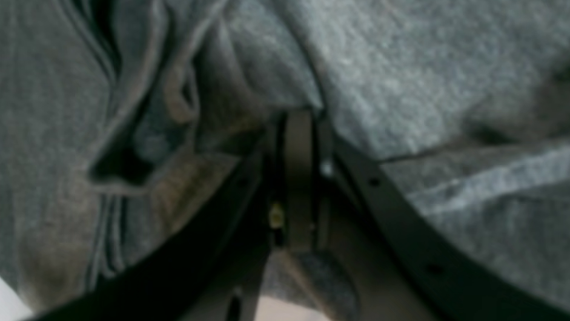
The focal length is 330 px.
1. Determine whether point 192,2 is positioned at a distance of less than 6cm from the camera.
no
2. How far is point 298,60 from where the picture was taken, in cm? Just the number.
11.6
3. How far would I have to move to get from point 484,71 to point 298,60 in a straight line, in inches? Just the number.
2.6
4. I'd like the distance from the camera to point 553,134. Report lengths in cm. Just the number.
10.3
